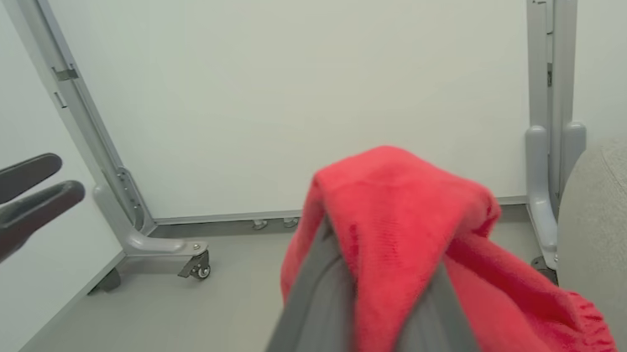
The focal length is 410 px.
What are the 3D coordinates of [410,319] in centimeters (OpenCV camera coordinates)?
(1.6, 2.4, 7.0)

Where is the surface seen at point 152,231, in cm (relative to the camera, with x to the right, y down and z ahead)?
(-42.3, 14.5, 114.9)

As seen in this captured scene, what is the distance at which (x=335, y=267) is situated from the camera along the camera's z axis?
0.083 meters

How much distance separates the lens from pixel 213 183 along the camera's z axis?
3.381 ft

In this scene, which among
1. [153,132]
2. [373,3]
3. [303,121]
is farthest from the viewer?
[153,132]

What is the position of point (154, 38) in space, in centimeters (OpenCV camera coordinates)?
(-33.1, -29.0, 87.3)

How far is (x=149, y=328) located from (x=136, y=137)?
1.407ft

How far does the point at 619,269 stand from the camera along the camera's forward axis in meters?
0.349

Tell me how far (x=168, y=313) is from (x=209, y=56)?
21.68 inches

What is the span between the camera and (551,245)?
2.271 ft

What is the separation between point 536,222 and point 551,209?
70 mm

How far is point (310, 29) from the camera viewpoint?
0.774 metres

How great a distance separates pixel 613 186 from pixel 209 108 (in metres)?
0.770

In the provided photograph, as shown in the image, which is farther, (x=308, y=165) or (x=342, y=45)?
(x=308, y=165)

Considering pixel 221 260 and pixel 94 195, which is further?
pixel 221 260

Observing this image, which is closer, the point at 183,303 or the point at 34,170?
the point at 34,170

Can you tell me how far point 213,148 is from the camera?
0.978 m

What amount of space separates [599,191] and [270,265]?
2.330 ft

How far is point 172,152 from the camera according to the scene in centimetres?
101.5

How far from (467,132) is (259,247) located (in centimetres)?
57.0

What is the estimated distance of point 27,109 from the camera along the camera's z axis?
2.707ft

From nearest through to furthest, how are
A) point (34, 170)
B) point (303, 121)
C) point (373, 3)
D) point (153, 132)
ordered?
point (34, 170) → point (373, 3) → point (303, 121) → point (153, 132)

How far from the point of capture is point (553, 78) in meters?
0.693
